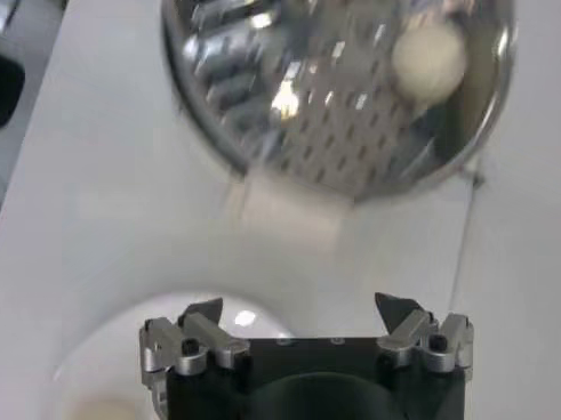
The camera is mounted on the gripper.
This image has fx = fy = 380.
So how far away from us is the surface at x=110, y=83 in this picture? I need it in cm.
44.4 cm
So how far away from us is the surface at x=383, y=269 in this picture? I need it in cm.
52.8 cm
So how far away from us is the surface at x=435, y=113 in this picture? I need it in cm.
37.2 cm
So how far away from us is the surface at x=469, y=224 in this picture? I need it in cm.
55.8 cm
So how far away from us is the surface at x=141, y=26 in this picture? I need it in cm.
45.8 cm
